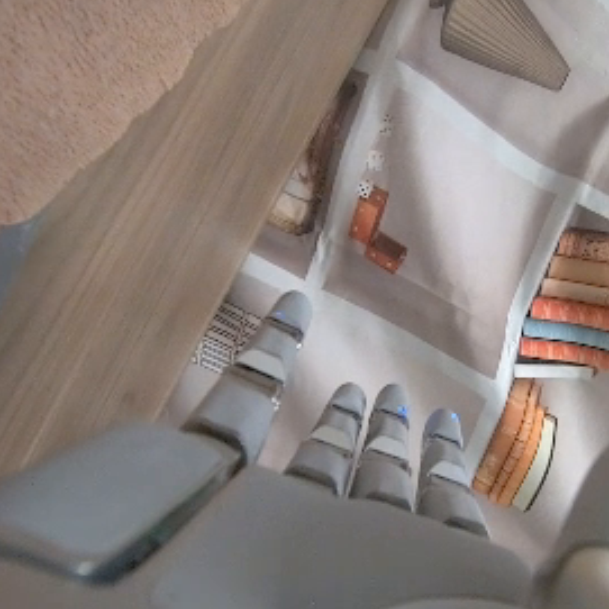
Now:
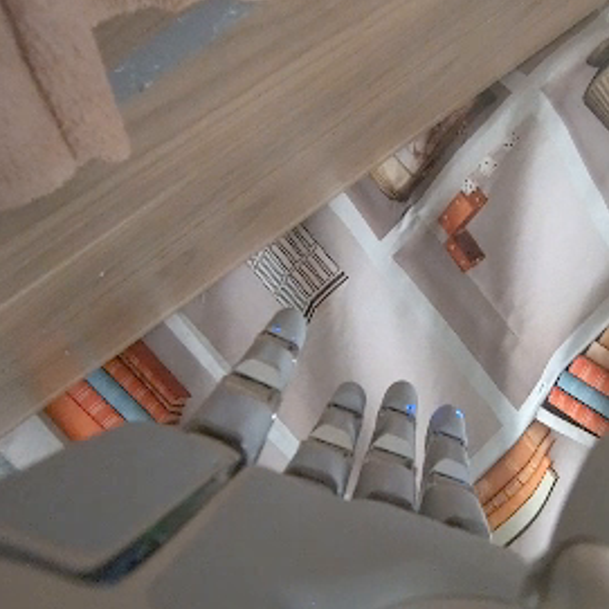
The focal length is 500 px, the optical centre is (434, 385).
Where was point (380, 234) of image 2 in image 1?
[302, 274]
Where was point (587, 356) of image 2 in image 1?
[543, 295]
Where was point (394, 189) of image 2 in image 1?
[297, 224]
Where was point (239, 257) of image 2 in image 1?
[182, 360]
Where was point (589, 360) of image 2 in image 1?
[547, 298]
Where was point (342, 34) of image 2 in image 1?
[156, 159]
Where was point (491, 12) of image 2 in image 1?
[302, 30]
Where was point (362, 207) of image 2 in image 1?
[275, 257]
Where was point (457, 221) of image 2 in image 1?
[368, 227]
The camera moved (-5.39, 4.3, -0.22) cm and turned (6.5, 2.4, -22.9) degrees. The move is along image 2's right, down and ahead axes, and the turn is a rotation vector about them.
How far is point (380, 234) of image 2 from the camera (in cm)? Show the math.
Same point in image 1: (302, 274)
Lens distortion: small, but non-square pixels can throw off triangulation
Depth by eye ~ 47.2 cm
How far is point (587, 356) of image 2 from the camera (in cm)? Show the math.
Same point in image 1: (543, 295)
Lens distortion: small, but non-square pixels can throw off triangulation
Depth by eye ~ 49.7 cm
